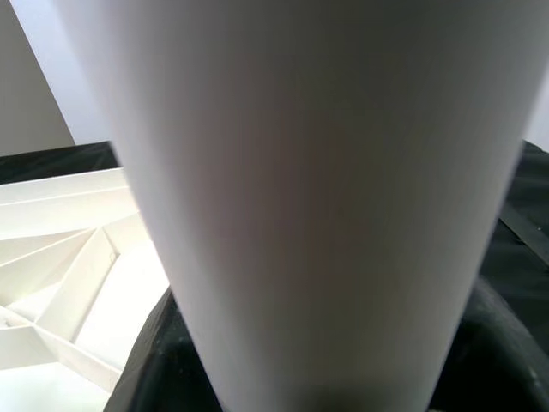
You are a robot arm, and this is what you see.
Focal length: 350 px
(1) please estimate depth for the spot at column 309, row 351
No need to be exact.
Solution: Approx. 2 in.
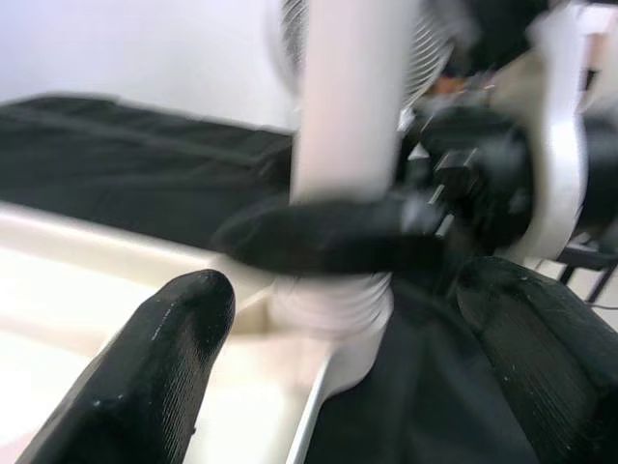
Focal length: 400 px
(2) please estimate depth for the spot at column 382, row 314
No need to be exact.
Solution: Approx. 8 in.
